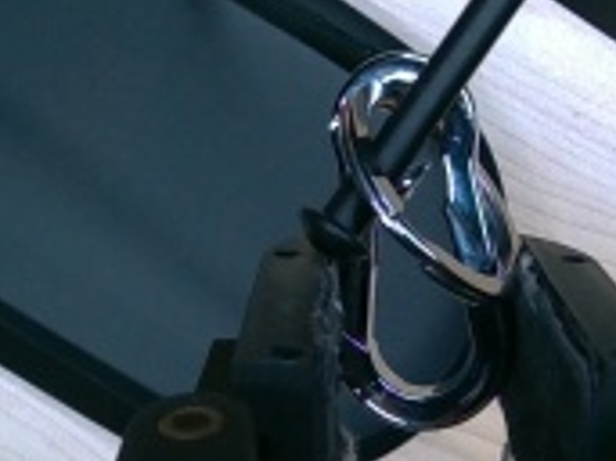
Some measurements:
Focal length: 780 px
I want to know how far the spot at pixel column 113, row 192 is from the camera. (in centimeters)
About 27.7cm
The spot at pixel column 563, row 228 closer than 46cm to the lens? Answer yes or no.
Yes
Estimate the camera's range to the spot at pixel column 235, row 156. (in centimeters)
About 27.6cm
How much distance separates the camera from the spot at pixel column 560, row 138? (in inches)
About 10.8in
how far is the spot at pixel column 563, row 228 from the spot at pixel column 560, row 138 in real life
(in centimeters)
About 3.2cm
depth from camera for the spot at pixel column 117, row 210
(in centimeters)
About 27.7cm
